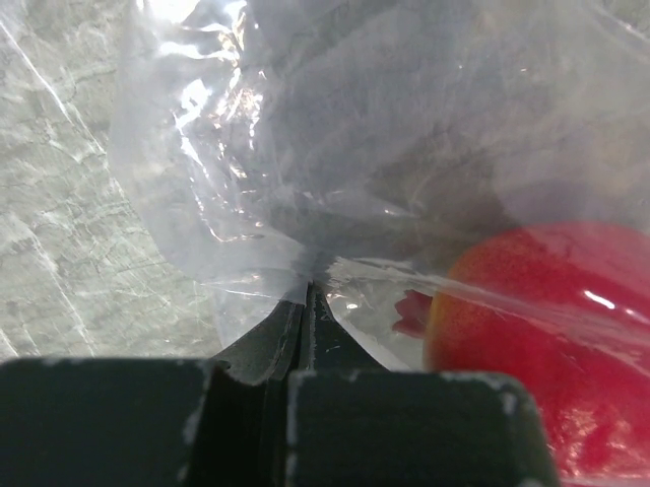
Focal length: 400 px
Relative to the camera, pixel (209, 303) sits at a depth of 16.0 centimeters.
The camera sees pixel (352, 39) at a depth of 9.2 centimeters.
The estimated depth of pixel (176, 24) from the camera is 9.1 centimeters.
Pixel (320, 270) has a depth from the camera of 14.9 centimeters.
The direct distance between pixel (176, 24) and pixel (209, 303) works out to 10.2 centimeters.
Seen from the camera, pixel (82, 75) lies at a depth of 9.9 centimeters.
In the depth comparison of pixel (111, 45) and pixel (248, 162), the closer one is pixel (111, 45).
The distance separating pixel (111, 45) and pixel (352, 39) is roughly 5.8 centimeters.
